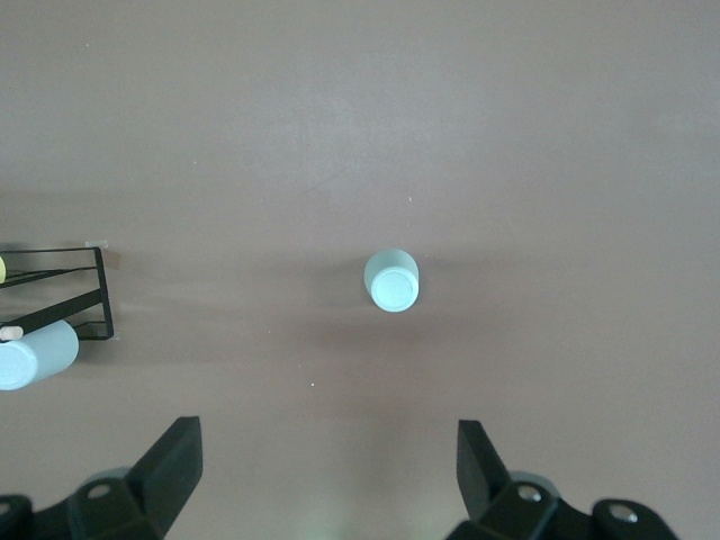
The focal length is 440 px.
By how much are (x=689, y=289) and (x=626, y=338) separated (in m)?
0.106

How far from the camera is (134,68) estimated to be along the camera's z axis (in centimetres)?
54.6

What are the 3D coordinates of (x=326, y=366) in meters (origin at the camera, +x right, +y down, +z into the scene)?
(-0.052, 0.136, 0.626)

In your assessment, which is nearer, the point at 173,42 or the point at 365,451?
the point at 173,42

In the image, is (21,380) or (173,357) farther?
(173,357)

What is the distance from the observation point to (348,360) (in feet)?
2.046

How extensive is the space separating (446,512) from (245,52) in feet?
2.356

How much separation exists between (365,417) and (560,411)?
0.288 m

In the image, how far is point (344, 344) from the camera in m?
0.619

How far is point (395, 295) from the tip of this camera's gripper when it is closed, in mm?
352

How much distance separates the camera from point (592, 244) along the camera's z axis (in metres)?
0.586

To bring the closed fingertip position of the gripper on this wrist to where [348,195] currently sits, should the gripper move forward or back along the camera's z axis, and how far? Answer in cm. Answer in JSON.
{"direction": "forward", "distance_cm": 41.3}

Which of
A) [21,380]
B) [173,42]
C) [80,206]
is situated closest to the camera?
[21,380]

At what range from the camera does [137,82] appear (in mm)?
550

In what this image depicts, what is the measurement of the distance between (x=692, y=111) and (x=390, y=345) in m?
0.495

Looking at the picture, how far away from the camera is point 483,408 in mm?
637

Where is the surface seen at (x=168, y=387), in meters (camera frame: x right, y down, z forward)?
(-0.285, 0.170, 0.635)

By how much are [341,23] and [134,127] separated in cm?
29.7

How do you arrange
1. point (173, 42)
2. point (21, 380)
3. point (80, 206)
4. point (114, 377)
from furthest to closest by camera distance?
point (114, 377)
point (80, 206)
point (173, 42)
point (21, 380)

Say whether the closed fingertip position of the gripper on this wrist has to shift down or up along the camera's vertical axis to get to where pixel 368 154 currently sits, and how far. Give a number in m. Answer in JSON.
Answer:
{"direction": "up", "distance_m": 0.212}

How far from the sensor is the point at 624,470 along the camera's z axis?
2.148 ft

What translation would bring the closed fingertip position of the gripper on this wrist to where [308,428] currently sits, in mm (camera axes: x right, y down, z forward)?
(-69, 173, 482)

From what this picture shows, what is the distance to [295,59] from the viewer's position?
54.2 centimetres

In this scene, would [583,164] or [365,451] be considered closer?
[583,164]

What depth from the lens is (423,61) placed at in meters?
0.541

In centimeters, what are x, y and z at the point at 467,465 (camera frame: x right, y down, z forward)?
(3.2, 6.0, 13.4)

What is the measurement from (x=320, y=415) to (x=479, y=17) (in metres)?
0.575
